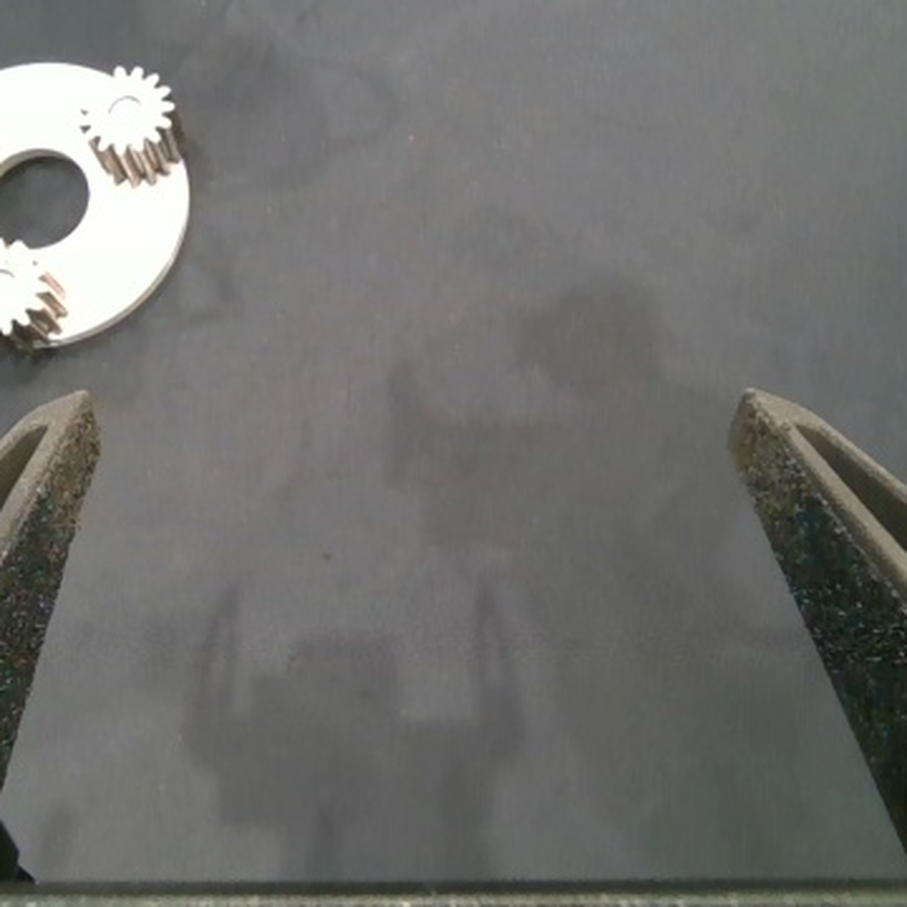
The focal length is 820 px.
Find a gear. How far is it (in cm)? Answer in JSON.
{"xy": [129, 122], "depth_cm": 35.5}
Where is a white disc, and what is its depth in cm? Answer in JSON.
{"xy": [11, 122], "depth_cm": 37.3}
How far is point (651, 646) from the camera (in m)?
0.336
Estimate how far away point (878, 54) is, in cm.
38.5
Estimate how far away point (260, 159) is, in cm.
38.0
